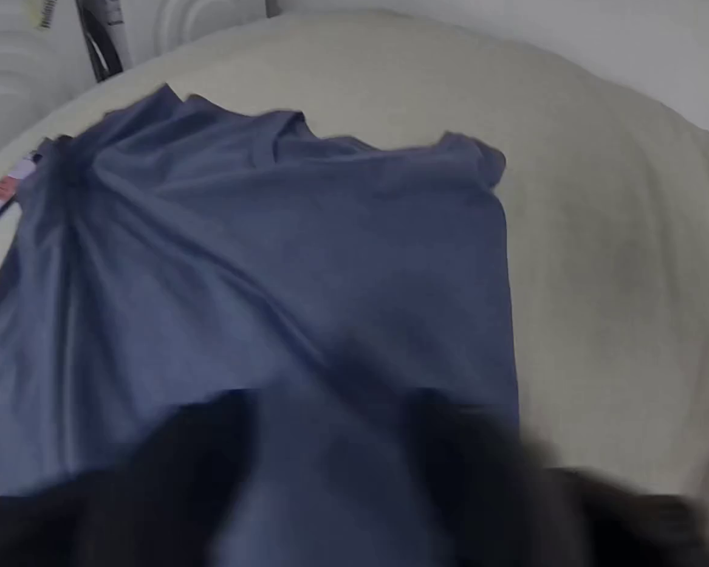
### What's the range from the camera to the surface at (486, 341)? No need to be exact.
17 centimeters

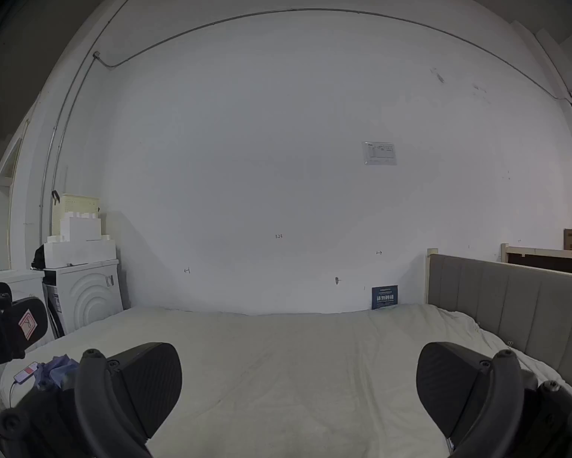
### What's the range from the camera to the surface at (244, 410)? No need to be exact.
41 centimeters

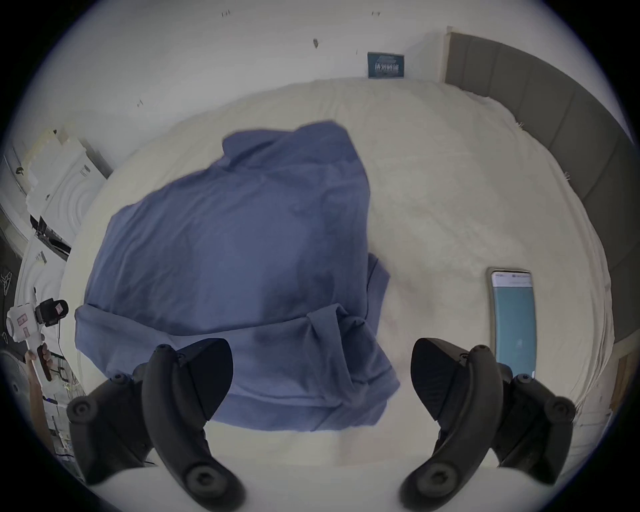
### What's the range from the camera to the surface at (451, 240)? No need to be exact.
17 centimeters

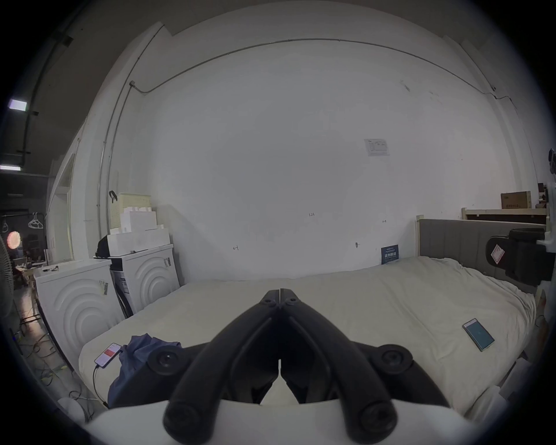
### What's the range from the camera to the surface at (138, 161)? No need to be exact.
146 centimeters

